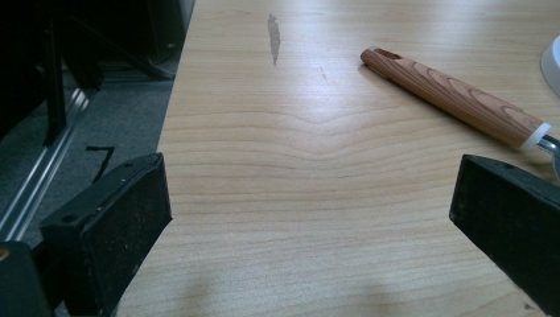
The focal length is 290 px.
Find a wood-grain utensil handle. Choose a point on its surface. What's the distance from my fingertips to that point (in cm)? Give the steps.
Where the fingertips would meet: at (305, 163), depth ≈ 11.2 cm
Wood-grain utensil handle: at (481, 108), depth ≈ 16.5 cm
Forward = object depth - fingertip depth = 16.5 - 11.2 = 5.3 cm
Right of the fingertips ≈ 10.7 cm
Down from the fingertips ≈ -3.1 cm
Total distance = √(forward² + right² + down²) = √(5.3² + 10.7² + (-3.1)²) = 12.3 cm
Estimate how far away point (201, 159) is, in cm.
15.3
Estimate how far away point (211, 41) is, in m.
0.236
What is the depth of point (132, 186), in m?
0.071
